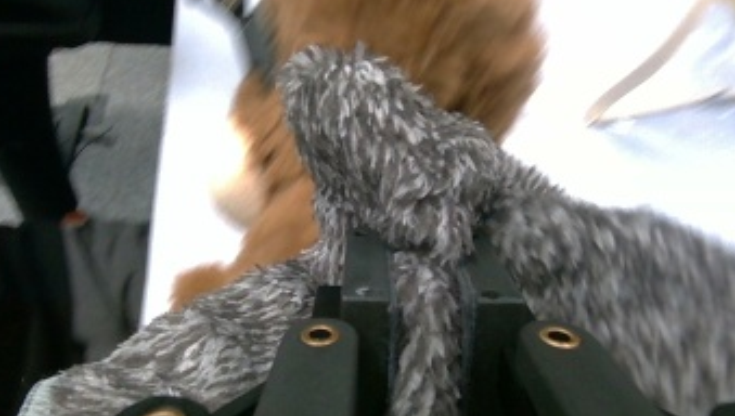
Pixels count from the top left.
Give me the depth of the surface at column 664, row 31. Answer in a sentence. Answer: That's 42.0 centimeters.
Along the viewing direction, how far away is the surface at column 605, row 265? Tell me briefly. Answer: Maybe 9.2 centimeters.
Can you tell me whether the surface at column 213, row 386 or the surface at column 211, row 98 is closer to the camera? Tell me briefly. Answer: The surface at column 213, row 386, it seems.
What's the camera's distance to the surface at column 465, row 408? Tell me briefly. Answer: Looks like 7.7 centimeters.
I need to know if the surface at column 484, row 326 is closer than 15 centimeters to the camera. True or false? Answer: true
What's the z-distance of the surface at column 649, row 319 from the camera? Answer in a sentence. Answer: I'd estimate 8.9 centimeters.
